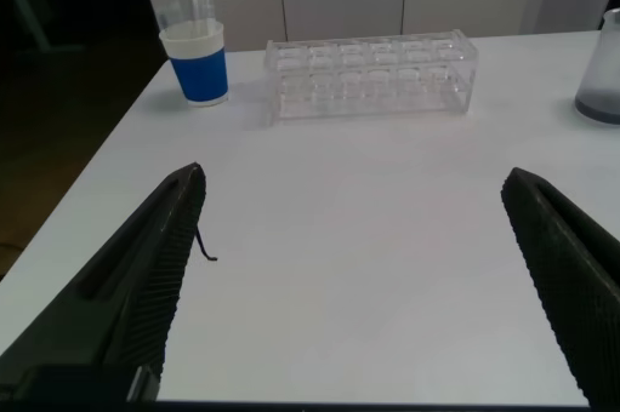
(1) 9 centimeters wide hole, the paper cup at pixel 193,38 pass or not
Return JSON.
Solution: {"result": true}
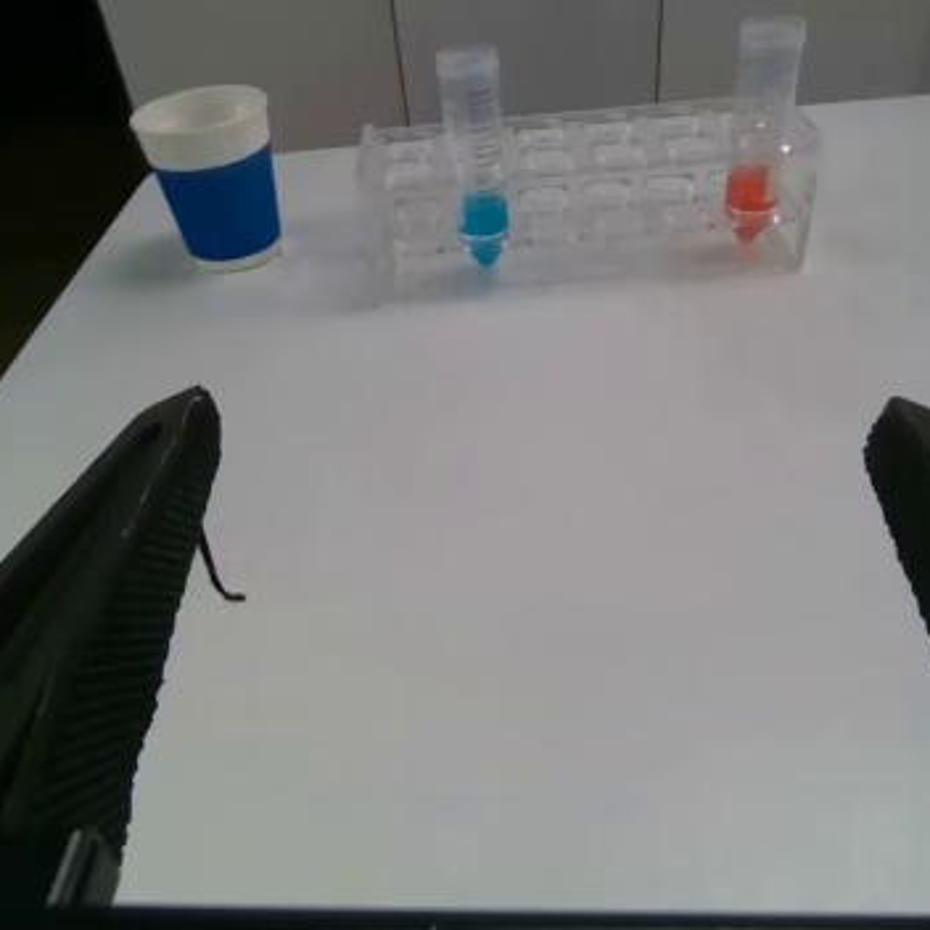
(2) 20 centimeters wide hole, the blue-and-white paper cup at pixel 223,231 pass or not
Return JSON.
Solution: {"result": true}
